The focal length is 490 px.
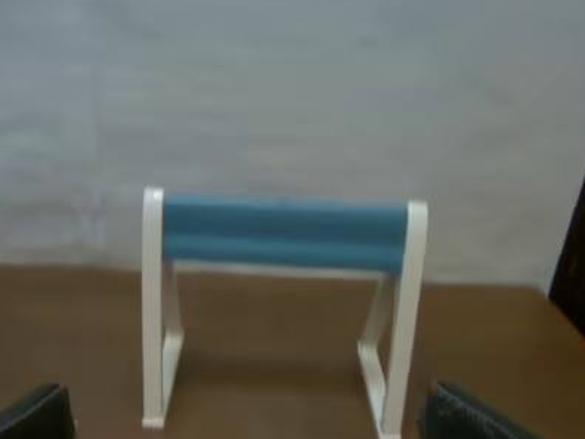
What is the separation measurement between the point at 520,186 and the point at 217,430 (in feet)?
2.044

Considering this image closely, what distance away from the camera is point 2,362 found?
62.0cm

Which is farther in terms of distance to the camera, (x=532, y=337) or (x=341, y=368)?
(x=532, y=337)

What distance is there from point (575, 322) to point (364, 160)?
0.561 meters

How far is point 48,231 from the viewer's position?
805 mm

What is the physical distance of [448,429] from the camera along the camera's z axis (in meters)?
0.089

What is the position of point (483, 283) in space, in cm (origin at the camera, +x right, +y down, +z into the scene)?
(34.7, 11.7, 91.6)

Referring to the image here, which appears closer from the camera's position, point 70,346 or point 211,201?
point 211,201

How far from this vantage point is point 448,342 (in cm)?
75.6

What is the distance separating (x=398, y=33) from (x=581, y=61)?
0.277m

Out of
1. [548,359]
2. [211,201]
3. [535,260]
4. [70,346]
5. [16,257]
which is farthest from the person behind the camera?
[535,260]

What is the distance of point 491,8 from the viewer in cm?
72.2

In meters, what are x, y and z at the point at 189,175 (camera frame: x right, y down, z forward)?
(-0.170, -0.072, 0.784)

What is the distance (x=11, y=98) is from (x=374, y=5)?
562mm

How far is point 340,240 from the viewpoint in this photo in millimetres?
519

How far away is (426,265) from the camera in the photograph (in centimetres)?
89.3

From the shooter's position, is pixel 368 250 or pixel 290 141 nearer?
pixel 368 250

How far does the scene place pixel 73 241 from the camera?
2.674 feet

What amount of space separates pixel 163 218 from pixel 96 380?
0.896 ft

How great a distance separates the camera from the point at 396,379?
21.81 inches

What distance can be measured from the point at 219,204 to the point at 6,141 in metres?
0.467

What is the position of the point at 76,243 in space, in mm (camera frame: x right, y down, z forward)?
(-381, 41, 817)

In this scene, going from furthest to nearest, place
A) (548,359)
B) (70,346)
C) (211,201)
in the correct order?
(548,359) → (70,346) → (211,201)
